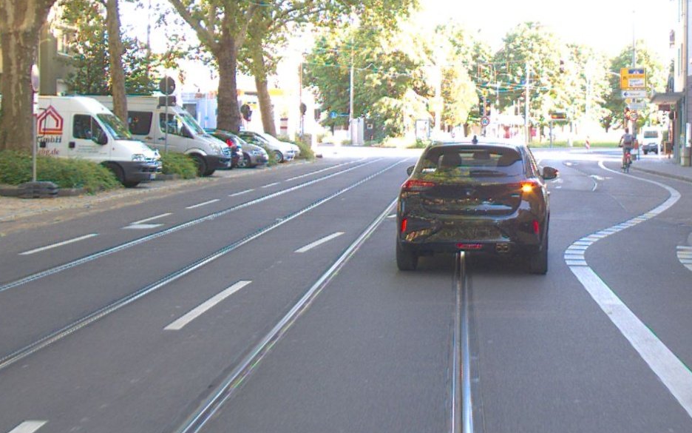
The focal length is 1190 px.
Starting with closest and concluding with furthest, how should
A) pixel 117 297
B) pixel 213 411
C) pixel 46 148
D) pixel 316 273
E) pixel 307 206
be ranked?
pixel 213 411, pixel 117 297, pixel 316 273, pixel 307 206, pixel 46 148

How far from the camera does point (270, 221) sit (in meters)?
20.5

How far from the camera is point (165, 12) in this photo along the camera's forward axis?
66247mm

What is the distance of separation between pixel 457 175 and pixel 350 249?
3656 mm

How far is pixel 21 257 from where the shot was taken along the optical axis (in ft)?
49.8

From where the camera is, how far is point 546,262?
12.7 metres

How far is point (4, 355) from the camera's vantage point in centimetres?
870

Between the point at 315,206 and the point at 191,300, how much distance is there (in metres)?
13.8

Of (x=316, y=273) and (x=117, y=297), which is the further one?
(x=316, y=273)

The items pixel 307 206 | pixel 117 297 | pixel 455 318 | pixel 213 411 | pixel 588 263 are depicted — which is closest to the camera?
pixel 213 411

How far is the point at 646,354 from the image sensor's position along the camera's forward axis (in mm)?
8295

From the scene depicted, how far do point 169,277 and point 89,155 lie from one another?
67.7 feet

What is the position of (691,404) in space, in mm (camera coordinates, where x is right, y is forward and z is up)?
(1991, 6797, -1038)

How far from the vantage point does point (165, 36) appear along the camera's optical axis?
2733 inches

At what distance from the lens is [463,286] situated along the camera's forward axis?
1236cm

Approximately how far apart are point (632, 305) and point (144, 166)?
2395 centimetres

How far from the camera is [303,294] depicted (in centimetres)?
1150

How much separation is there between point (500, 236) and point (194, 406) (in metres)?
5.84

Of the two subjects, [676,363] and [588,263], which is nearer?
[676,363]

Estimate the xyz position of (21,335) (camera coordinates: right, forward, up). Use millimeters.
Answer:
(-2398, 9365, -835)

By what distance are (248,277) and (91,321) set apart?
297cm

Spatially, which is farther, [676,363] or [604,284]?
[604,284]

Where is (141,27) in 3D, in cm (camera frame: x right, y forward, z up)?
(-1071, 6408, 949)
